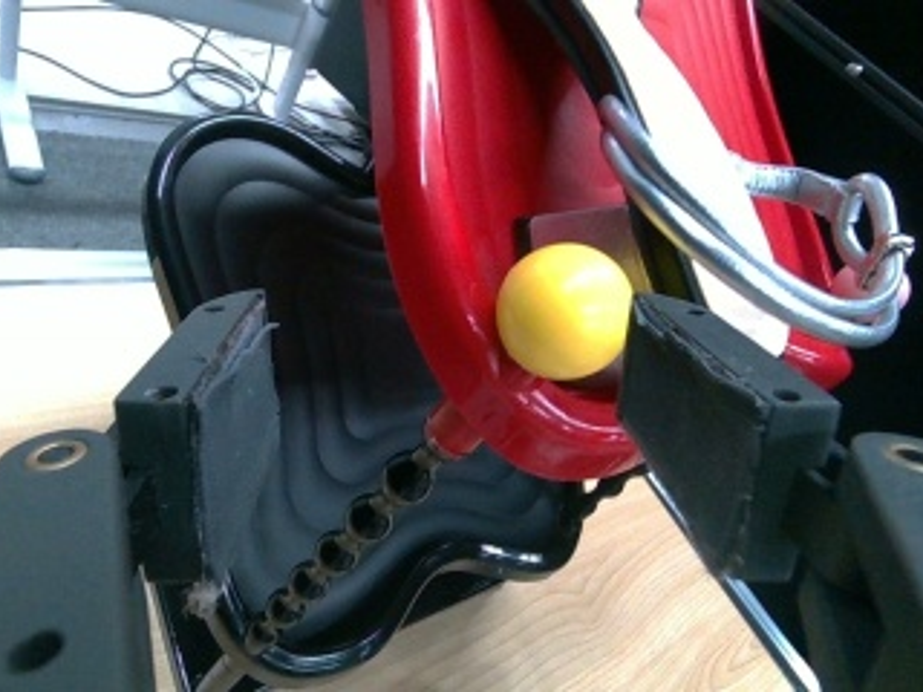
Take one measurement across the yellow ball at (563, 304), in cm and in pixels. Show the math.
Actual size ~ 3.1 cm
Endpoints: (563, 243), (563, 379)
Apparent size = 379 - 243 = 136 px
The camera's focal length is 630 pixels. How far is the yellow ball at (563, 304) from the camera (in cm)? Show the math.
Distance = focal length * actual size / apparent size = 630 * 3.1 / 136 = 14.4 cm
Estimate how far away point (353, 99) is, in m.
2.174
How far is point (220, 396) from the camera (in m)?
0.081
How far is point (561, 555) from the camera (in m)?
0.416
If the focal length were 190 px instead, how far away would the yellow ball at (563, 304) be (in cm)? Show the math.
Distance = focal length * actual size / apparent size = 190 * 3.1 / 136 = 4.3 cm
